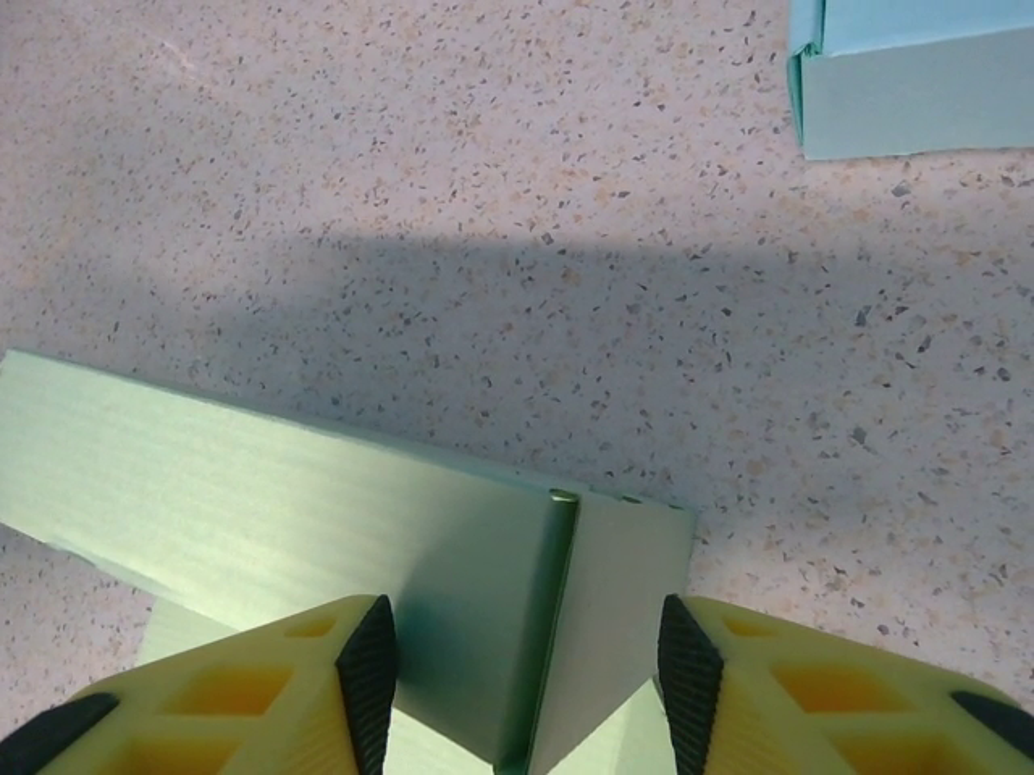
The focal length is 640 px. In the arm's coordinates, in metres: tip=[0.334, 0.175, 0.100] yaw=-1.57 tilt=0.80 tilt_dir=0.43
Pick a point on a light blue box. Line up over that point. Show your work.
Light blue box: pixel (892, 76)
Where the gripper would land: (528, 628)
Offset right in the picture ~ 0.069 m
Offset up in the picture ~ 0.117 m
Picture right, in the arm's axes = (cos(yaw), sin(yaw)) = (cos(-1.57), sin(-1.57)) = (0.001, -1.000)
Picture up, in the arm's axes = (-sin(yaw), cos(yaw)) = (1.000, 0.001)
Move = offset right * picture right + offset up * picture up = 0.069 * (0.001, -1.000) + 0.117 * (1.000, 0.001) = (0.117, -0.069) m
New position = tip + move = (0.334, 0.175) + (0.117, -0.069) = (0.451, 0.106) m
Distance to move = sqrt(0.117**2 + (-0.069)**2) = 0.136 m
Lined up to begin with (within 0.02 m)? 0.136 >= 0.02, so no
